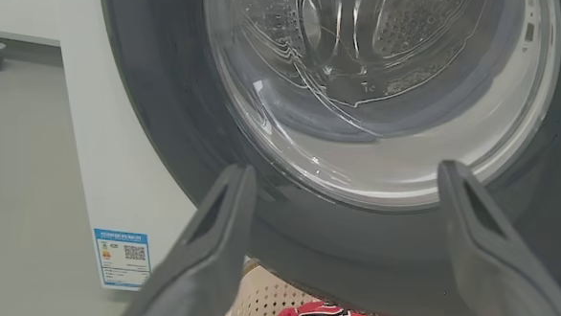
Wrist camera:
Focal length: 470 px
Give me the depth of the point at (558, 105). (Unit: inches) 11.7
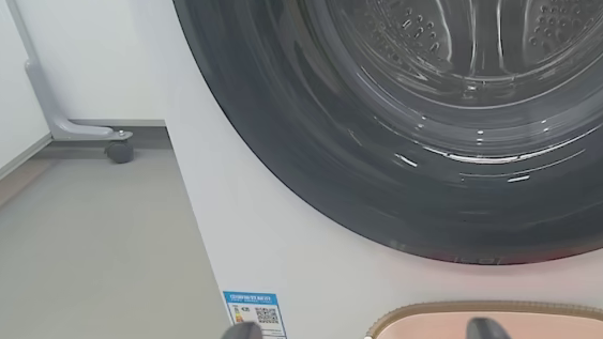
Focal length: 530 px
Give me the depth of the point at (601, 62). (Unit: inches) 17.2
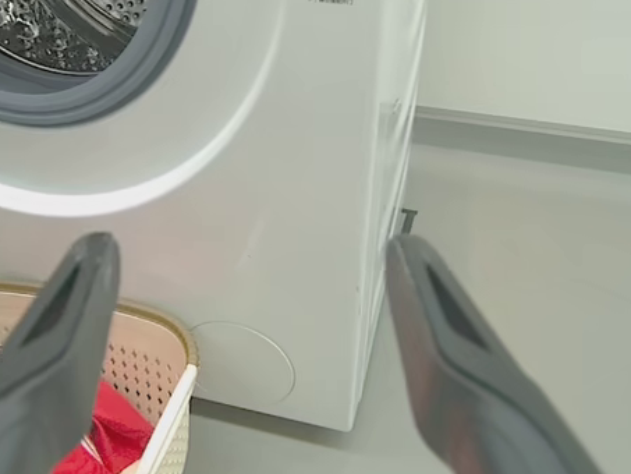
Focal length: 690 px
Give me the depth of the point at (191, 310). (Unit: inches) 22.8
